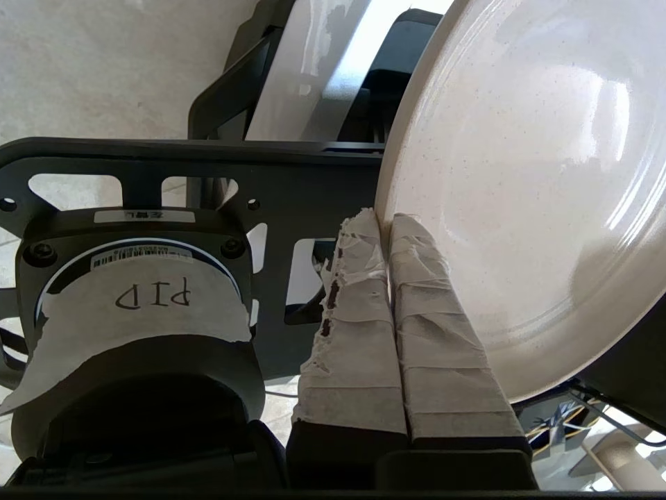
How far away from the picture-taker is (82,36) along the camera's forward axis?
0.563 metres

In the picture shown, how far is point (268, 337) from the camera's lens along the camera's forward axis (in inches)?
10.92

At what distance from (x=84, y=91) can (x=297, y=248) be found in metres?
0.498

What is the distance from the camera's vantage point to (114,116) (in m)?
0.623

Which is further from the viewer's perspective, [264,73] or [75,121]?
[75,121]

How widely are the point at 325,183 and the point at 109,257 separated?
10.6 centimetres

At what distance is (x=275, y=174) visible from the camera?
0.221 m

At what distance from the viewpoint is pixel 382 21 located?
39.8 centimetres

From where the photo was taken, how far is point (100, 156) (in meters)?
0.190

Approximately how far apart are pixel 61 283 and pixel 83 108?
512 millimetres

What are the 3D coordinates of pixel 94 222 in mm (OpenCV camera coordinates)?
(-100, -12, 192)

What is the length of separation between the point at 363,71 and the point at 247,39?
137 mm

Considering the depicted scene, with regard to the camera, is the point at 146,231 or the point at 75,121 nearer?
the point at 146,231

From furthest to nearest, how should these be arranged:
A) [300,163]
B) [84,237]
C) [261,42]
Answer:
[261,42], [300,163], [84,237]

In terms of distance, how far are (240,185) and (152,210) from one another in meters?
0.041

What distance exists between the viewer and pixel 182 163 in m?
0.205

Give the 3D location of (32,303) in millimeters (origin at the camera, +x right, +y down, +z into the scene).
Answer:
(-125, 22, 191)

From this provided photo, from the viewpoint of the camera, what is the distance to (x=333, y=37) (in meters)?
0.402

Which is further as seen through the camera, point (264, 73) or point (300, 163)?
point (264, 73)

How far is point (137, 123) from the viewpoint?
63.9 centimetres

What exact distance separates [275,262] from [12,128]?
0.538 m

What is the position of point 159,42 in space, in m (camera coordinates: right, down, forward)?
(-0.225, -0.269, 0.594)

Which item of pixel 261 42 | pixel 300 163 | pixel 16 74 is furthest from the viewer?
pixel 16 74
